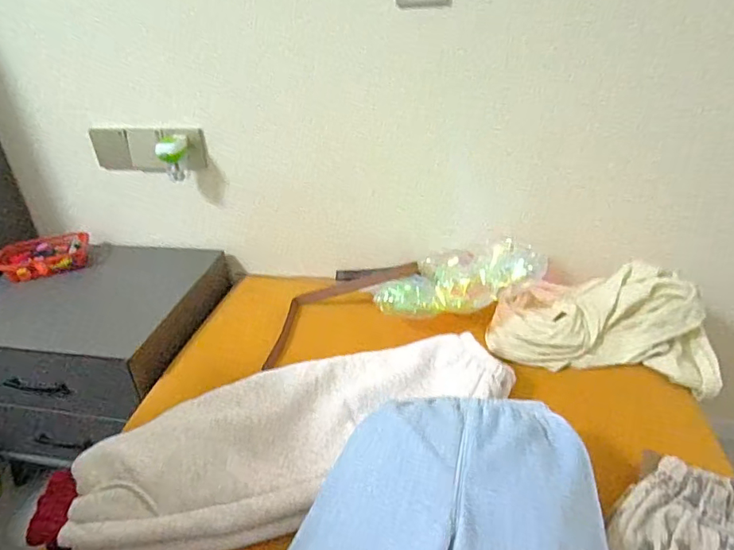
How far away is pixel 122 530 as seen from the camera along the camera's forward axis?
1.810 feet

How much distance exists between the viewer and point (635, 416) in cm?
71.5

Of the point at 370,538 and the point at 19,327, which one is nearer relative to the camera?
the point at 370,538

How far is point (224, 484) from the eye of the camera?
0.581 metres

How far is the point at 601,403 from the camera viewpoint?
736 mm

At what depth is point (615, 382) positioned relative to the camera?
0.782 m

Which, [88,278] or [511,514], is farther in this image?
[88,278]

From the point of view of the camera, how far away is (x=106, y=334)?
1.233m

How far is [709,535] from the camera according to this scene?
520mm

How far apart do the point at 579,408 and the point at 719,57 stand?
105.4cm

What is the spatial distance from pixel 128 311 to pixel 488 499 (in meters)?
1.087

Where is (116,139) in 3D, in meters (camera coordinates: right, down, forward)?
(-0.541, -0.292, 1.039)

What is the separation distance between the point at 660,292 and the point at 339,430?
0.554 metres

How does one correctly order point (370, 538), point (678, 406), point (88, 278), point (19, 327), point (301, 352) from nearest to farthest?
point (370, 538) < point (678, 406) < point (301, 352) < point (19, 327) < point (88, 278)

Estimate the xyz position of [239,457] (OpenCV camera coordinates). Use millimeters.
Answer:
(-162, 232, 618)

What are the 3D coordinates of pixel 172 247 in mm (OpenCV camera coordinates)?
(-517, -72, 1288)

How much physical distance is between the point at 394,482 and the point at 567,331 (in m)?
0.439

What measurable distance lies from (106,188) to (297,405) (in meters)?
0.814

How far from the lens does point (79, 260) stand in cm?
108.0

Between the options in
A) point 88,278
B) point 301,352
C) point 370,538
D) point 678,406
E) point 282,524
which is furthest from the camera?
point 88,278

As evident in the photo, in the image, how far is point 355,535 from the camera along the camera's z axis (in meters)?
0.458

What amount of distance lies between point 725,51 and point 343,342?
3.811ft

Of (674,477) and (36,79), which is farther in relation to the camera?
(36,79)
